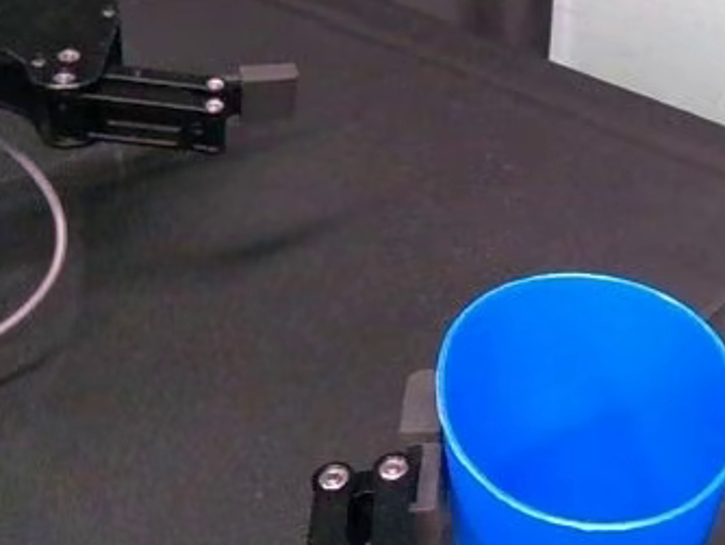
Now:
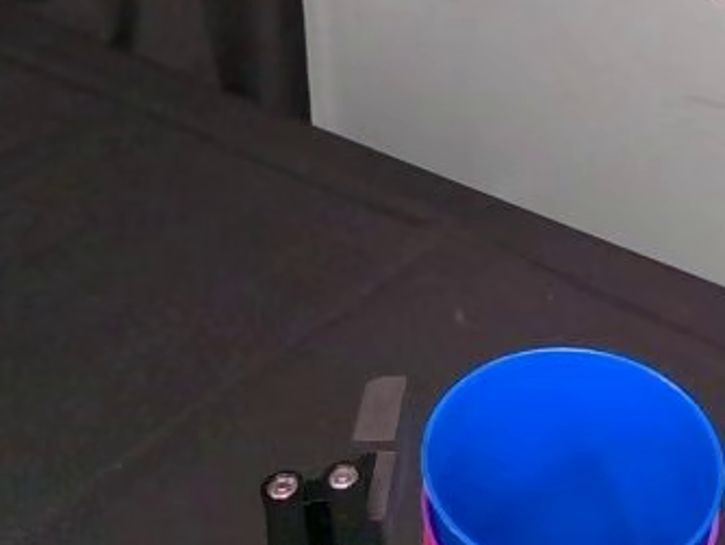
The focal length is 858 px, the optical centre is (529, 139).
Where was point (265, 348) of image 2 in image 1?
hidden
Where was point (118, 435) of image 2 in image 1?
hidden
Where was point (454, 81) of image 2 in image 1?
[715, 67]
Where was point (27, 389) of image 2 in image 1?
[422, 343]
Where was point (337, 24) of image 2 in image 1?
[584, 2]
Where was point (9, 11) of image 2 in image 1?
out of view
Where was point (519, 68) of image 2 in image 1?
out of view
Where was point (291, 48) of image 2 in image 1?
[537, 25]
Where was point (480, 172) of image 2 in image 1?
out of view
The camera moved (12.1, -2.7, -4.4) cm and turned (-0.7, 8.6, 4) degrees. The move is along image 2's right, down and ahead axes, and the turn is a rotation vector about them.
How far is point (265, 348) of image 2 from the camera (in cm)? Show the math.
Same point in image 1: hidden, so can't triangulate
Depth by eye ~ 36.0 cm
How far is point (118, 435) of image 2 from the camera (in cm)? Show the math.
Same point in image 1: hidden, so can't triangulate
Depth by eye ~ 31.5 cm
